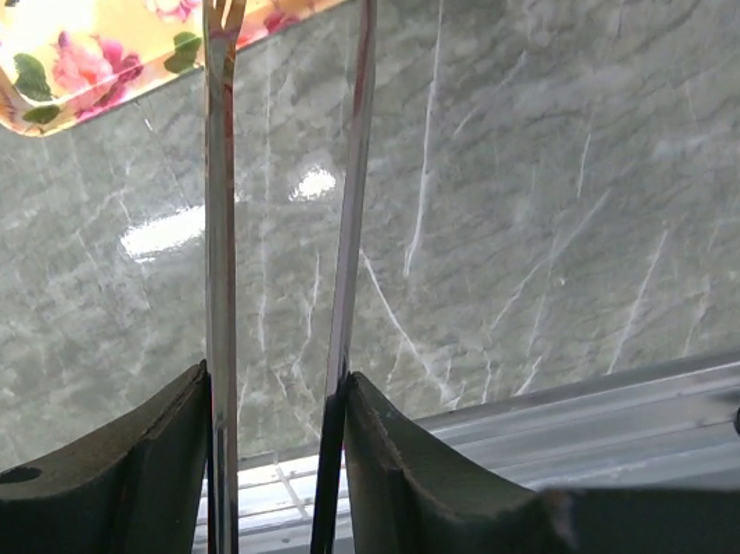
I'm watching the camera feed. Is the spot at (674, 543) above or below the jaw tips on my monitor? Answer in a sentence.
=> In the frame, the spot at (674, 543) is below the jaw tips.
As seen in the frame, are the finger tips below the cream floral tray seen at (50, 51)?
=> Yes.
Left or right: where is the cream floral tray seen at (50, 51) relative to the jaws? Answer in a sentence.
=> The cream floral tray is positioned to the gripper's left.
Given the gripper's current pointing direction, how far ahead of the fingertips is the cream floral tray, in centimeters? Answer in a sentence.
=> The gripper's remaining advance to be level with the cream floral tray is 16.9 centimetres.
